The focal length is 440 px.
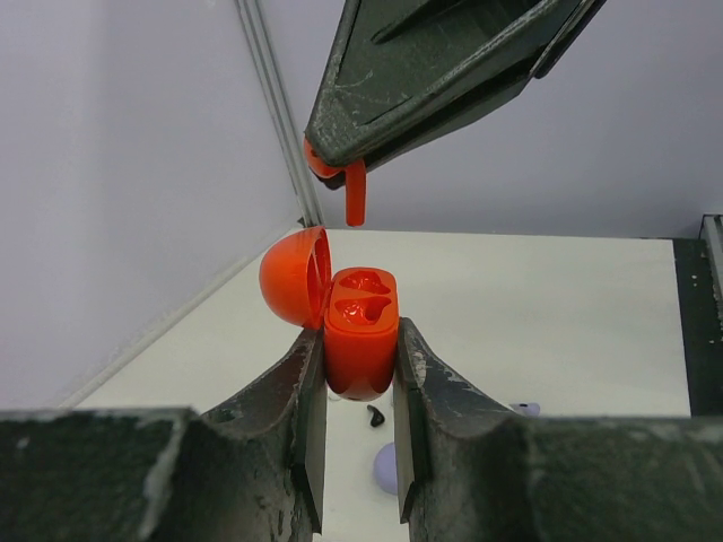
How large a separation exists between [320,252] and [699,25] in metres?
0.68

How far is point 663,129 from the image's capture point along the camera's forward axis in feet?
2.06

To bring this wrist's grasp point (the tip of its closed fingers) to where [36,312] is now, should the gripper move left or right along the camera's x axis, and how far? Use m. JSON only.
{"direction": "left", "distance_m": 0.419}

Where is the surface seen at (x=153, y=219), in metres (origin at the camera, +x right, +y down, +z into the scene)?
(-0.337, -0.079, 0.686)

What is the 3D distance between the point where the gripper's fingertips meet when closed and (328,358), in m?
0.03

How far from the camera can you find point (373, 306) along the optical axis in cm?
12.5

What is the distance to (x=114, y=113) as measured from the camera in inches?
24.41

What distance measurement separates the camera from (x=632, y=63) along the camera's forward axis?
1.978 feet

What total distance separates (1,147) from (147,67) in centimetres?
23.9

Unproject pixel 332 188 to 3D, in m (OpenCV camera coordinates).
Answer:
(-0.011, -0.026, 0.139)

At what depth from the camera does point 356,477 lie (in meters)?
0.41

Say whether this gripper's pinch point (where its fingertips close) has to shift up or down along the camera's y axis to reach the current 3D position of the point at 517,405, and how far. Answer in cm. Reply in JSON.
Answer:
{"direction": "down", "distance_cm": 11.5}

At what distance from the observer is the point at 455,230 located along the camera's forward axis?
2.864 ft

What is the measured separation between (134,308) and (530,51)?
2.265 feet

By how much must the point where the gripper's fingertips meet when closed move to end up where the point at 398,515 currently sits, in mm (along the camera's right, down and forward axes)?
(28, 191, 226)

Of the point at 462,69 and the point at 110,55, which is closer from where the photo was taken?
the point at 462,69

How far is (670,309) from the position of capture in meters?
0.52

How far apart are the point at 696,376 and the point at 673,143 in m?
0.37

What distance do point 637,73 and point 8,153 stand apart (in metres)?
0.82

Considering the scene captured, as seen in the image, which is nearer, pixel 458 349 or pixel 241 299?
pixel 458 349

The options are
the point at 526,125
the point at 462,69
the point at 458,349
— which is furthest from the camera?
the point at 526,125

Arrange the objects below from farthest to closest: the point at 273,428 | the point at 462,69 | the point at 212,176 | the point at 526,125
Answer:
the point at 212,176 → the point at 526,125 → the point at 462,69 → the point at 273,428

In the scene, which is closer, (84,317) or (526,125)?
(84,317)

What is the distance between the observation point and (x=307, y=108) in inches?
34.30

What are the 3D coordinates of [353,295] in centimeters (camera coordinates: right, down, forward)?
(-0.4, 0.7, 12.7)

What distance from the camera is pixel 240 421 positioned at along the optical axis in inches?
2.75

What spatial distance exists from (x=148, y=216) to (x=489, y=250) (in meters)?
0.54
